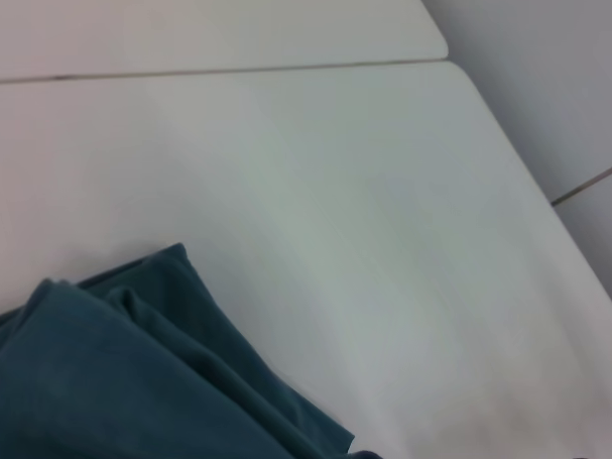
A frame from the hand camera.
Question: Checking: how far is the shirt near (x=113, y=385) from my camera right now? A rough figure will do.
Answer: It's roughly 301 millimeters from the lens.

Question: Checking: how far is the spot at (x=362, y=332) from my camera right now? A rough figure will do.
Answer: It's roughly 424 millimeters from the lens.

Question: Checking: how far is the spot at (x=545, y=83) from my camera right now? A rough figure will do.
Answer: It's roughly 668 millimeters from the lens.

